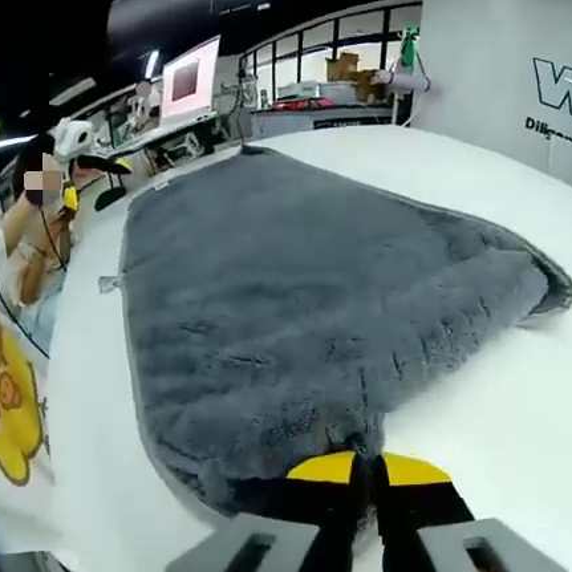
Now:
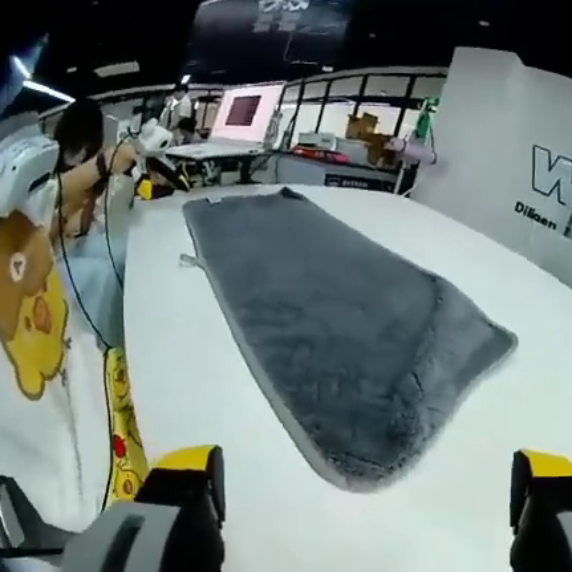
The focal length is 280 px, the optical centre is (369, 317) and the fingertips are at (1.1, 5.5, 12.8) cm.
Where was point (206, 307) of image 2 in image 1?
[115, 343]
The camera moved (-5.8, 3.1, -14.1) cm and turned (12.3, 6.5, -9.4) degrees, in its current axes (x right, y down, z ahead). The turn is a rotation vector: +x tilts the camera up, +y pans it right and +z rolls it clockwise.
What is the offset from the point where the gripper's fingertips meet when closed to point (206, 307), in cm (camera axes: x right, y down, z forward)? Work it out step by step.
In image 1: (115, 343)
Lens distortion: too large to triangulate
Depth by eye ~ 26.9 cm
Right of the camera ~ -17.9 cm
Down from the camera ~ -1.2 cm
Offset = (right, down, depth) - fingertips = (-17.9, -1.2, 26.9) - (1.1, 5.5, 12.8) = (-19.0, -6.7, 14.1) cm
Is that point where the fingertips would close? no
